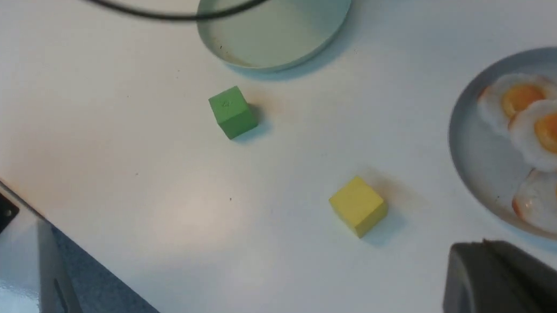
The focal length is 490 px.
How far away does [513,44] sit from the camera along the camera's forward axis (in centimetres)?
48.3

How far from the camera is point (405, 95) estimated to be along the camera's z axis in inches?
19.30

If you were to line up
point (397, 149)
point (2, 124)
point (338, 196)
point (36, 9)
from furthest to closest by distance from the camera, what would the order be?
point (36, 9), point (2, 124), point (397, 149), point (338, 196)

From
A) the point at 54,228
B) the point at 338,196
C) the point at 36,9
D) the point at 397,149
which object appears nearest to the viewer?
the point at 338,196

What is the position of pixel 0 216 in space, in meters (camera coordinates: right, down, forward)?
(-0.298, 0.064, 0.529)

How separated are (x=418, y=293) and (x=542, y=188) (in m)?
0.138

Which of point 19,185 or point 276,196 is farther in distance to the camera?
point 19,185

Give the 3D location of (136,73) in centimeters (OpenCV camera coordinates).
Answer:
(-17.4, -10.2, 60.4)

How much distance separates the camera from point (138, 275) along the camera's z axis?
1.572 feet

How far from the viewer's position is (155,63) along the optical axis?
603 millimetres

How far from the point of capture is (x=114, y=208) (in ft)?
1.716

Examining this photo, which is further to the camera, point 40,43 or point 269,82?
point 40,43

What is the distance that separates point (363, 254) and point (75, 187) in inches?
12.90

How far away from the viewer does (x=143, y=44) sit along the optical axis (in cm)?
62.3

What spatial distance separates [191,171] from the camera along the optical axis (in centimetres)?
51.8

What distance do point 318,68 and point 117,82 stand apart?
252 millimetres

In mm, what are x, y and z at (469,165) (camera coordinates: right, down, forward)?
(173, 9, 438)

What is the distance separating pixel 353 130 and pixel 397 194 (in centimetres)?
8.2

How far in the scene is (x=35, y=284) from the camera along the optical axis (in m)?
0.493

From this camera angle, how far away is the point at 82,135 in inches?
22.85

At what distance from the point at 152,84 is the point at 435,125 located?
13.04 inches

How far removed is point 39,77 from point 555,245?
2.029ft

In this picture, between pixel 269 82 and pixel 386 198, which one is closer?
pixel 386 198
